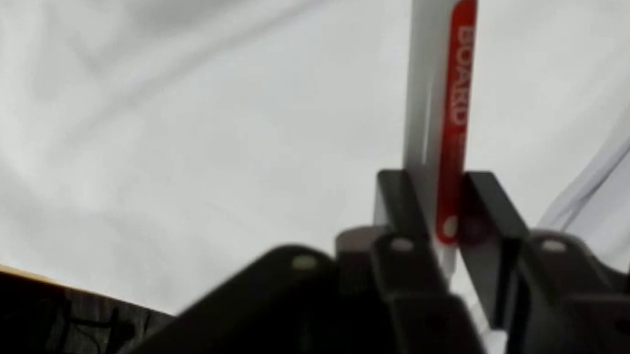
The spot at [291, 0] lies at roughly 240 millimeters from the camera.
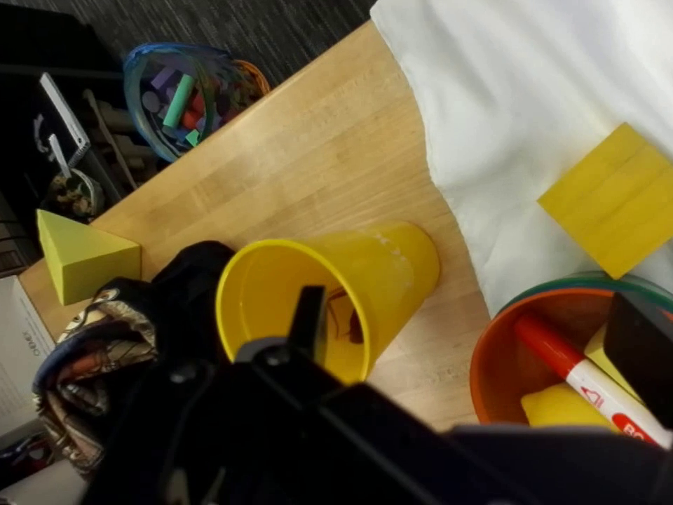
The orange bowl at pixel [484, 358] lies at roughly 265 millimeters from the camera.
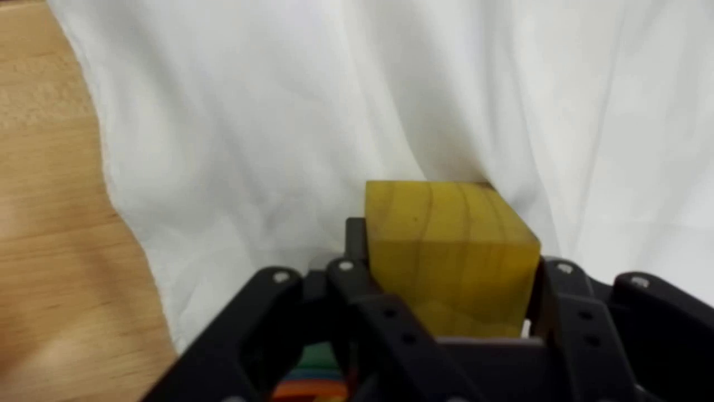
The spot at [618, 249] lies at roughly 221 millimeters from the camera.
